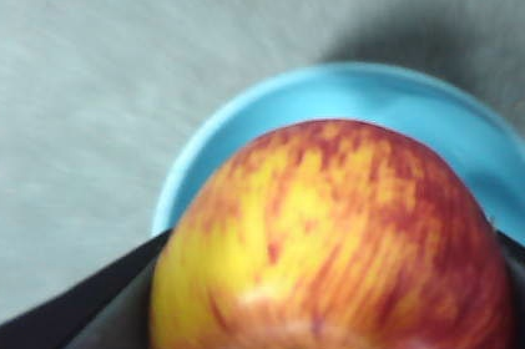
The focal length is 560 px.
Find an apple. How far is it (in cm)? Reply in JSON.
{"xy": [332, 262], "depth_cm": 8.4}
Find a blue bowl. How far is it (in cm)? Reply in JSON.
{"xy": [404, 100], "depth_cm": 16.4}
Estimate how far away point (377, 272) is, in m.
0.084
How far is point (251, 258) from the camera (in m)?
0.086
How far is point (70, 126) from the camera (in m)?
0.230
